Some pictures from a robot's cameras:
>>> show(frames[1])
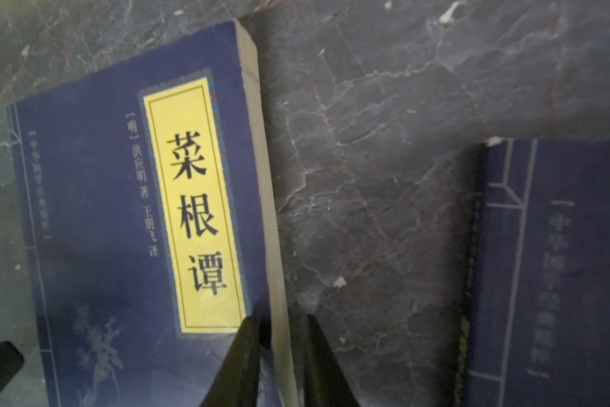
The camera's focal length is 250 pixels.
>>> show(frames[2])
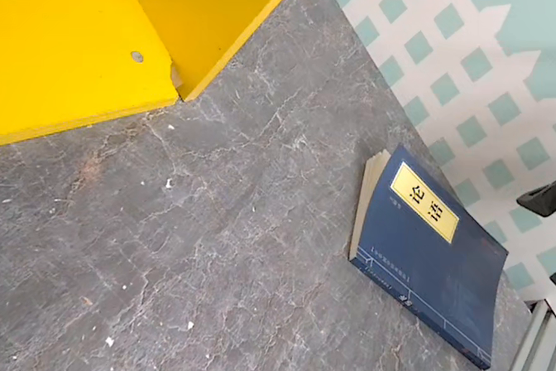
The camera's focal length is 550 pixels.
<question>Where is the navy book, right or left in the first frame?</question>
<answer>Left.</answer>
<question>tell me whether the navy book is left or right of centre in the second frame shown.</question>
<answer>Right.</answer>
